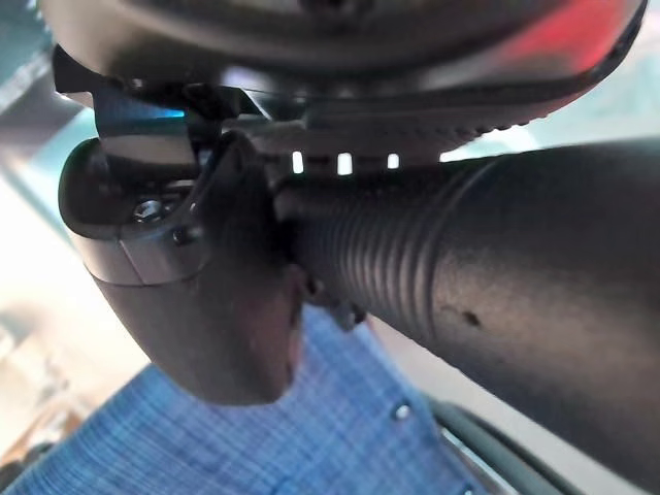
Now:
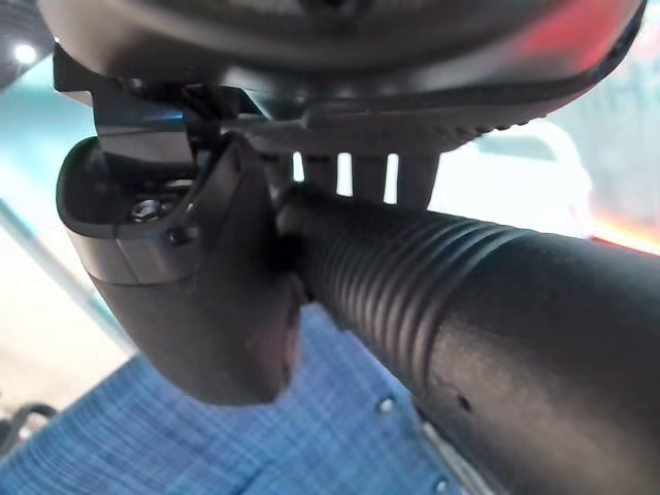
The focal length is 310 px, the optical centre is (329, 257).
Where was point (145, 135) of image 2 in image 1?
on the gripper
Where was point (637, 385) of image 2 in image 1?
on the gripper
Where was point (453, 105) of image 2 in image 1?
on the gripper
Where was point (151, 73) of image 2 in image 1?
on the gripper
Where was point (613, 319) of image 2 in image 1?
on the gripper
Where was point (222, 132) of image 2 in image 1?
on the gripper
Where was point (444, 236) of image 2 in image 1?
on the gripper
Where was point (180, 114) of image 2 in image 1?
on the gripper
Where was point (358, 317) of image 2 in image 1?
on the gripper
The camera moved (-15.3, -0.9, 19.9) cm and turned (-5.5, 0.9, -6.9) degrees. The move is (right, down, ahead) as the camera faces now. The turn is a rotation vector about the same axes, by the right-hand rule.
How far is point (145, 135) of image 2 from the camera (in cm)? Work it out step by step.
Match in image 1: it moves with the camera, so can't triangulate
Estimated depth ~ 5.4 cm
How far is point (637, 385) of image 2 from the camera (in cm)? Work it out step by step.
Match in image 1: it moves with the camera, so can't triangulate
Estimated depth ~ 3.1 cm
